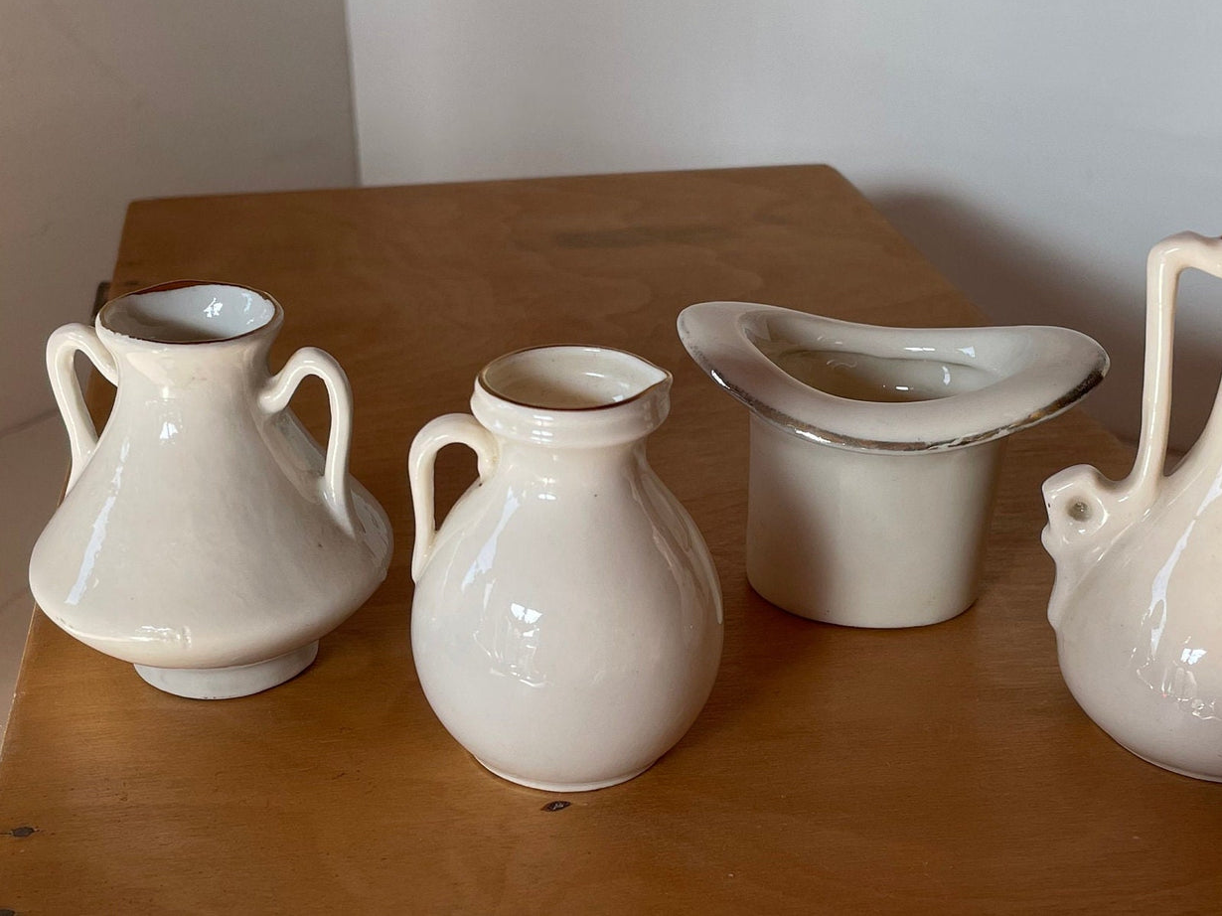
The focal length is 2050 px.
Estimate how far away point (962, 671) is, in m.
0.410
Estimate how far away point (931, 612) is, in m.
0.422
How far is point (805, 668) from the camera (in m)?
0.408
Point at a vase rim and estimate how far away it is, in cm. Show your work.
Pixel: (889, 377)
Edges: (690, 355), (1096, 384)
Apparent size = √((1096 − 690)² + (384 − 355)²) = 407 px
Real size ≈ 8.2 cm
Depth = focal length × real size ÷ apparent size = 2050 × 8.2 ÷ 407 = 41.3 cm
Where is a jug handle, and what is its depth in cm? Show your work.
Pixel: (1161, 351)
Edges: (1139, 509), (1190, 232)
Apparent size = √((1190 − 1139)² + (509 − 232)²) = 282 px
Real size ≈ 5.1 cm
Depth = focal length × real size ÷ apparent size = 2050 × 5.1 ÷ 282 = 37.1 cm
